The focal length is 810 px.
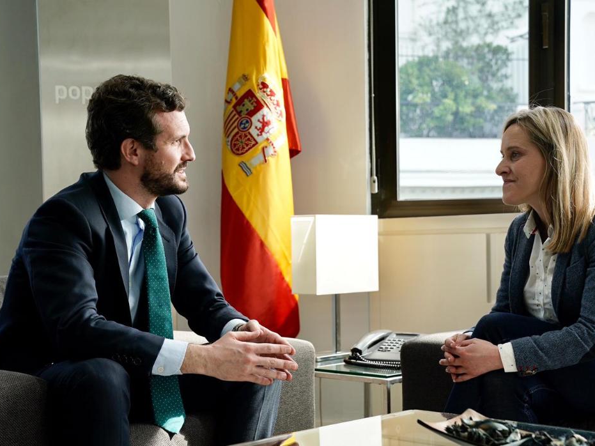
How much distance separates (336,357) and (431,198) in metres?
0.96

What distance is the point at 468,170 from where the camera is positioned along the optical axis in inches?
136

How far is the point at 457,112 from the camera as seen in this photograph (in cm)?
349

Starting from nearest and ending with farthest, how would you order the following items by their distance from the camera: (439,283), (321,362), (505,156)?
(505,156), (321,362), (439,283)

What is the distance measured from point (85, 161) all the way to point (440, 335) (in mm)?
2034

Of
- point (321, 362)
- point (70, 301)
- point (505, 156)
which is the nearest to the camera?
point (70, 301)

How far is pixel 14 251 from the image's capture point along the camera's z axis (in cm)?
388

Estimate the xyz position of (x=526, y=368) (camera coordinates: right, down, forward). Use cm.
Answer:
(53, 34, 187)

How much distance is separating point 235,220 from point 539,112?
160cm

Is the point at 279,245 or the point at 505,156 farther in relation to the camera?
the point at 279,245

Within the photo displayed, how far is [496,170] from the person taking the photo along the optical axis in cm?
213

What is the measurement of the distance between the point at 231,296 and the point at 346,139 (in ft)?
2.84

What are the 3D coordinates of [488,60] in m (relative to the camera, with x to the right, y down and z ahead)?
(0.80, -0.68, 3.39)

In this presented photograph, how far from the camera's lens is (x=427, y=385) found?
87.8 inches

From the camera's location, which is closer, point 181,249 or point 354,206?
point 181,249

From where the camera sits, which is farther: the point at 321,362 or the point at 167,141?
the point at 321,362

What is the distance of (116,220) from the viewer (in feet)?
6.47

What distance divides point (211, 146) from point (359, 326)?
1115mm

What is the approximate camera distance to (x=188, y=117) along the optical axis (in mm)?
3874

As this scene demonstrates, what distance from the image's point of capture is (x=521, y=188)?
7.03 ft

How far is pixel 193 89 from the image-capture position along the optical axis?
3914 millimetres

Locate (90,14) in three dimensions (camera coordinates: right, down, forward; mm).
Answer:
(-931, -939, 3674)

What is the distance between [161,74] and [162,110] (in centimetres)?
175
